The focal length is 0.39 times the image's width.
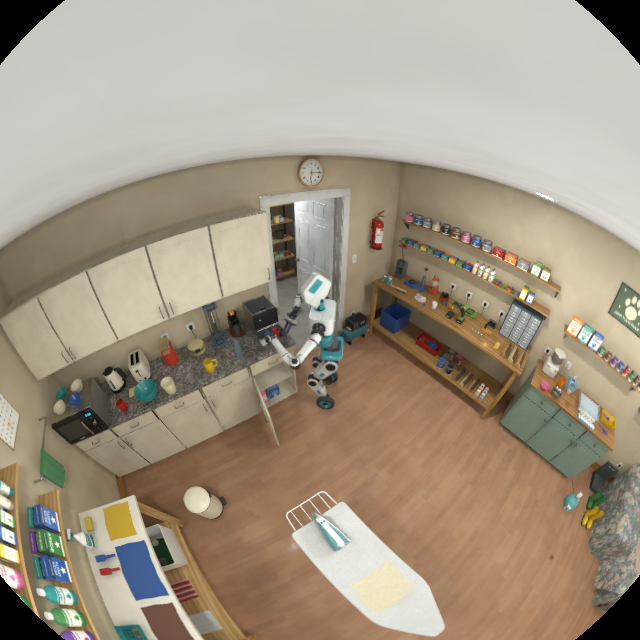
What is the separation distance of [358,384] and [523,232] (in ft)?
8.701

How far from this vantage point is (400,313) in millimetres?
3665

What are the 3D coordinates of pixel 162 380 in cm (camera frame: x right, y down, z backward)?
(-131.1, 50.3, -172.2)

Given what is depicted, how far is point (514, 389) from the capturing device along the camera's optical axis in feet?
8.160

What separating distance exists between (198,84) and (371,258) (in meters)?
3.434

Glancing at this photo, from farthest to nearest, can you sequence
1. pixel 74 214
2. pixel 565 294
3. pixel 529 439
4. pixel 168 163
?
pixel 529 439
pixel 565 294
pixel 74 214
pixel 168 163

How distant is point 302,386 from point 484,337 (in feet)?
7.331

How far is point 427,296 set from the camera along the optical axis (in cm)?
297.1

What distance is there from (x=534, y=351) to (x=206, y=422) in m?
3.726

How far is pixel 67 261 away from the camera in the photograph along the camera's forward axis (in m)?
1.149

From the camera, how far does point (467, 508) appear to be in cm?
161.2

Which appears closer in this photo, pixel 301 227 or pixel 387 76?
pixel 387 76

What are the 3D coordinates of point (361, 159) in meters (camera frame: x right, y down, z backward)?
(0.472, -1.826, -2.371)

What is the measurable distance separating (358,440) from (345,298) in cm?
189.0

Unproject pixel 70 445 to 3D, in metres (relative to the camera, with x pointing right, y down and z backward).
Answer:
(-2.189, 1.101, -1.150)

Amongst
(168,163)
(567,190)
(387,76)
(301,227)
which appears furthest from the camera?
(301,227)

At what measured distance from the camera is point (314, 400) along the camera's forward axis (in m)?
2.803

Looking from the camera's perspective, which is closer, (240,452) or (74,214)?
(74,214)

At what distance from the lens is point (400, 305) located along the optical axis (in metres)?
3.607

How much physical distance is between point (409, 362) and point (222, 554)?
3213mm

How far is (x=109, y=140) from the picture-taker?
0.368 ft

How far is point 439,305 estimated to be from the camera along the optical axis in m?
2.807

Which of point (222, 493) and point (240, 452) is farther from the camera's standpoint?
point (240, 452)
